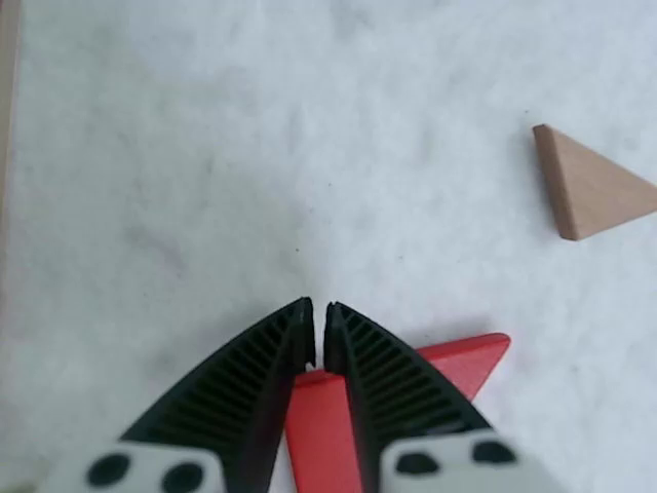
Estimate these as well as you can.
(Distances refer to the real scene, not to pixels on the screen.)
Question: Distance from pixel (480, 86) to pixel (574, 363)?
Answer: 9 cm

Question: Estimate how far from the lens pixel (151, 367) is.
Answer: 13 cm

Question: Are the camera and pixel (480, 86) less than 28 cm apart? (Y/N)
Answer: Y

